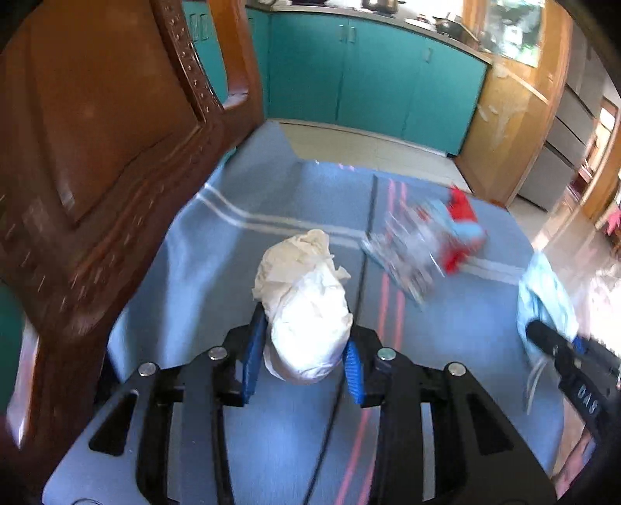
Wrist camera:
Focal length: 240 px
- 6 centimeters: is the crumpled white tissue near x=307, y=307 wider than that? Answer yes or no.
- No.
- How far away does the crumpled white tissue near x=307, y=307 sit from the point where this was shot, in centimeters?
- Looks like 9.0 centimeters.
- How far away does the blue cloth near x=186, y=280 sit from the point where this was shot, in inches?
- 7.2 inches.
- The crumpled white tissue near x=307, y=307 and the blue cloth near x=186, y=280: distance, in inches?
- That's roughly 5.4 inches.
